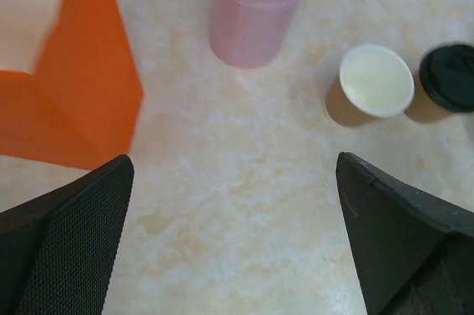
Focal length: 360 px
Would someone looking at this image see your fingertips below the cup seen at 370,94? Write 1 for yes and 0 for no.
1
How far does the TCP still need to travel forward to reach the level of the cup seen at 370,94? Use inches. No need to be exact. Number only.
9
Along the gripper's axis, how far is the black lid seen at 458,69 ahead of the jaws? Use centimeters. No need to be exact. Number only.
23
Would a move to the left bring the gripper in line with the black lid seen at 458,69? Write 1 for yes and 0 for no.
0
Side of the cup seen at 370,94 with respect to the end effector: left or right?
right
